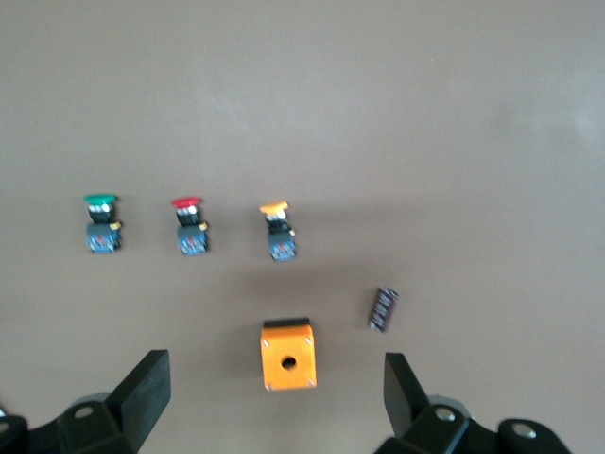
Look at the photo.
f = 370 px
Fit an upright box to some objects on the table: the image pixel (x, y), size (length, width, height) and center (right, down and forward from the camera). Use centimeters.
1. yellow push button switch: [287, 346], [8.1, 7.4, 6.4], [-2.0, 18.1, 53.7] cm

